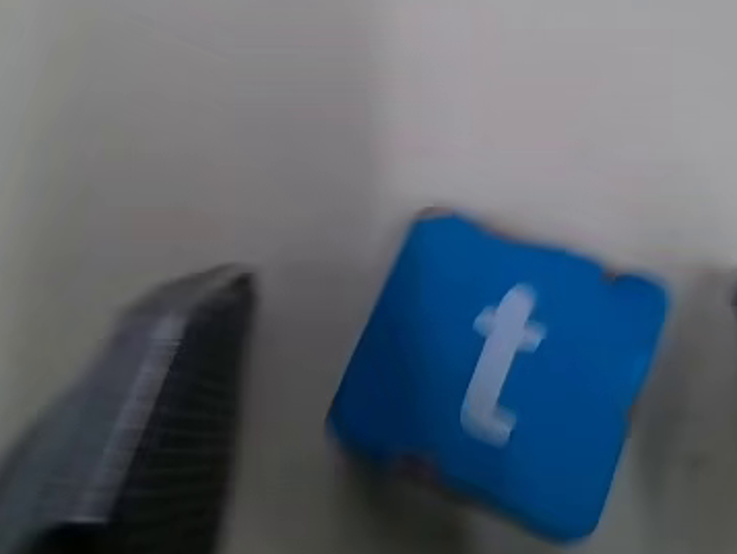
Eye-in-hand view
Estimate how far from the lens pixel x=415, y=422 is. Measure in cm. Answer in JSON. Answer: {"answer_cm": 9.1}
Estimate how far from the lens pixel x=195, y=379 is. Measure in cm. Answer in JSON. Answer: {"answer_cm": 7.6}
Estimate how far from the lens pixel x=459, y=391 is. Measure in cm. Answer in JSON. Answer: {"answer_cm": 9.2}
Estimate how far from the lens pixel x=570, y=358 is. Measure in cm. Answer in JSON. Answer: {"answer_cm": 9.2}
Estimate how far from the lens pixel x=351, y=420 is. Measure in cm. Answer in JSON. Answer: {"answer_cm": 9.3}
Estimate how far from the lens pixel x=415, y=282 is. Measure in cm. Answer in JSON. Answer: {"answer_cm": 9.7}
